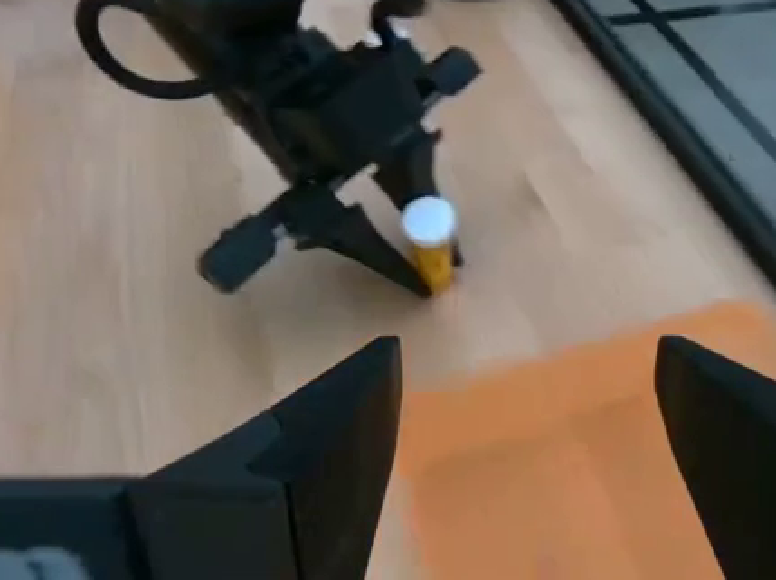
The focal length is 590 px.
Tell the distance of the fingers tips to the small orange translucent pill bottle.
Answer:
0.185 meters
